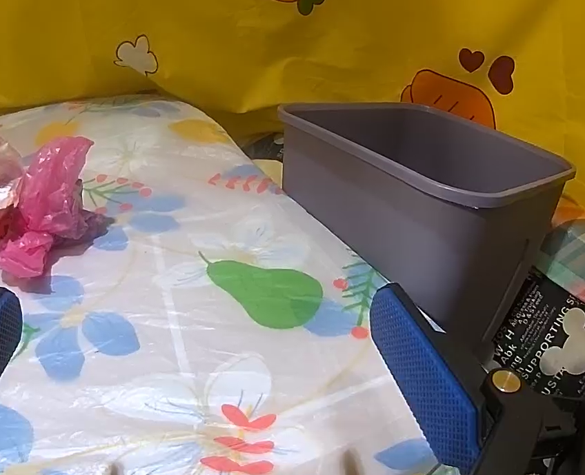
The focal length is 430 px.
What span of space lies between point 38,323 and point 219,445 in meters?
0.140

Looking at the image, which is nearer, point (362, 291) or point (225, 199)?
point (362, 291)

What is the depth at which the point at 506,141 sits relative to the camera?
16.02 inches

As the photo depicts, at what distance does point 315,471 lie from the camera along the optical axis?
18.0 centimetres

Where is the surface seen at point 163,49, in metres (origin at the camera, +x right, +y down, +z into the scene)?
(-0.165, -0.250, 0.507)

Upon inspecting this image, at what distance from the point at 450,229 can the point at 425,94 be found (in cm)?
38.3

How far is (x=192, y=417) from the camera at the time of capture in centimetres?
19.8

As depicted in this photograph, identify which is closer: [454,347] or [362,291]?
[454,347]

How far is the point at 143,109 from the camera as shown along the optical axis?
50.5 centimetres

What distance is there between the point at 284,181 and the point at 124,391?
0.809ft

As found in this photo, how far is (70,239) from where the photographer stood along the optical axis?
0.305 m

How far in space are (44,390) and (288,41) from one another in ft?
1.961

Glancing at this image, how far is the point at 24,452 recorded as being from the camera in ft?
0.526

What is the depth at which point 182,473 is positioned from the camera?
172 mm

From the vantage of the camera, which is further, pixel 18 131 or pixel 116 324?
pixel 18 131

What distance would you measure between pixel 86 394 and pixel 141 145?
0.306 m

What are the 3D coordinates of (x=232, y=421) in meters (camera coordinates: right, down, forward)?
(-0.026, 0.093, 0.199)

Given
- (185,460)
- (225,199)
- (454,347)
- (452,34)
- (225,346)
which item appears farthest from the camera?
(452,34)

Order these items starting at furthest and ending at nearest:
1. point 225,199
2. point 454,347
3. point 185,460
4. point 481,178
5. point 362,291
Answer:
point 481,178 > point 225,199 > point 362,291 > point 185,460 > point 454,347

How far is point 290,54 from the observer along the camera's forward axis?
2.091 ft

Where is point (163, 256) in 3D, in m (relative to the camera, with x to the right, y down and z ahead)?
(-0.094, 0.015, 0.302)

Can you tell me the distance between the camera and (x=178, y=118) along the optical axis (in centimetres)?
49.6

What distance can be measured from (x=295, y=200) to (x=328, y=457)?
0.795 ft
